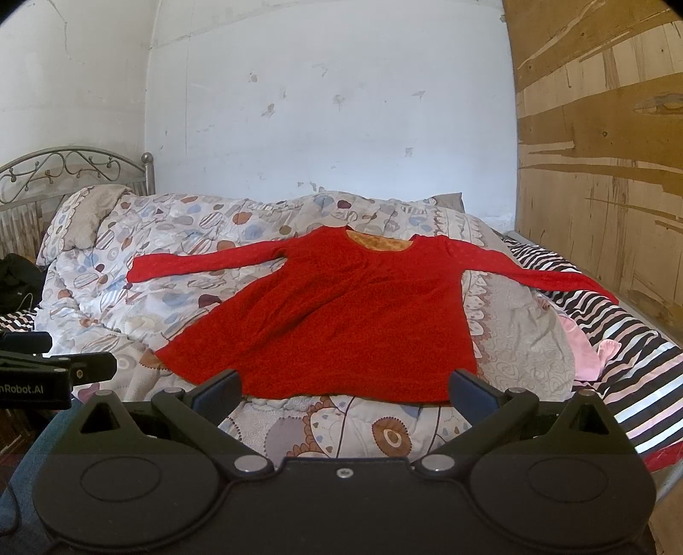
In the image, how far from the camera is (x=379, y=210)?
0.882 metres

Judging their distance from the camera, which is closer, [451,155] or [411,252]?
[411,252]

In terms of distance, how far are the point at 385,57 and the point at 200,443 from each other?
1831 millimetres

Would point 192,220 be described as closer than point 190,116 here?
Yes

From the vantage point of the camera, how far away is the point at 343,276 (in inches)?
21.49

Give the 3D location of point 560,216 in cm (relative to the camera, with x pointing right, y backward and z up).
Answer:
(83.5, -100.5, 29.9)

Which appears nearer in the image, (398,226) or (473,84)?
(398,226)

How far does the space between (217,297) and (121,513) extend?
0.497 metres

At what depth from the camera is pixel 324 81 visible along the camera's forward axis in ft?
4.729

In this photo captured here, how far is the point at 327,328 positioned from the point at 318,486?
338mm

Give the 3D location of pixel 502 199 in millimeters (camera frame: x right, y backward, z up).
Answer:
(840, -1503, 505)

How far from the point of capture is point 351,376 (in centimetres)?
29.1

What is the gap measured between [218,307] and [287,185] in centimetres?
138.3

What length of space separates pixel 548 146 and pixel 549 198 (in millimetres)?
224

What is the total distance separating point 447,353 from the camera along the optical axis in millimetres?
298

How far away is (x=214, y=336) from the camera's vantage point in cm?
39.3

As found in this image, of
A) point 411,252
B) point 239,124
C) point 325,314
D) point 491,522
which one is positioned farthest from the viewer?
point 239,124

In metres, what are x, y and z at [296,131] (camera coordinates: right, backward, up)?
(-0.264, -1.566, 0.885)

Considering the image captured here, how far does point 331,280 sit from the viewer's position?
1.722ft

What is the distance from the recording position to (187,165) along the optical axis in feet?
5.658

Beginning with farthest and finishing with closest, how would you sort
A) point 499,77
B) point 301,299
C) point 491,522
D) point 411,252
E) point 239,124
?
point 239,124
point 499,77
point 411,252
point 301,299
point 491,522

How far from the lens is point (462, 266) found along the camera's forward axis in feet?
1.953

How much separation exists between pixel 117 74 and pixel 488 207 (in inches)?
94.73
